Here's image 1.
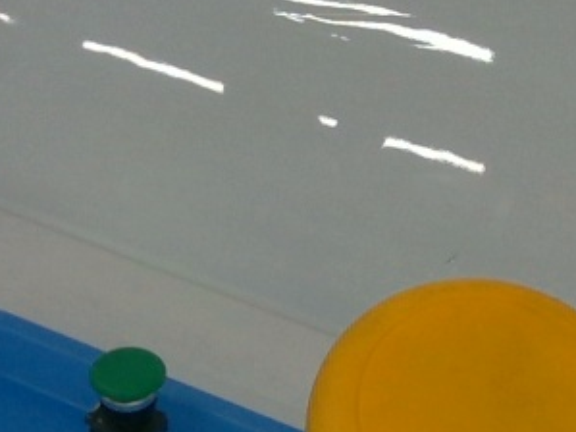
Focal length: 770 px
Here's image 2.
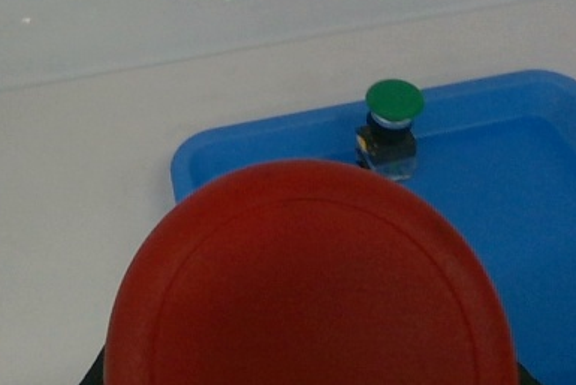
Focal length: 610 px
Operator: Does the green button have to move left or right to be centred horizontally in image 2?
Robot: Left.
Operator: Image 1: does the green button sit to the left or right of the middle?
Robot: Left.
